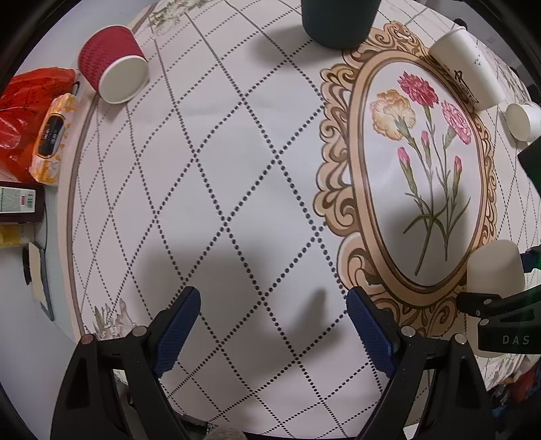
The camera is separated from the surface at (148, 94) by 160 mm.
The photo places the surface at (198, 136) at a depth of 153 mm.
The estimated depth of the surface at (321, 198) from the camera is 143 mm.
Measured from the camera, the surface at (265, 136) is 147 mm away.
The distance from the camera to the surface at (295, 213) is 146 mm.
The distance from the surface at (198, 136) to the surface at (265, 136) is 56 mm.
In camera coordinates, the surface at (370, 114) has a depth of 136 mm.
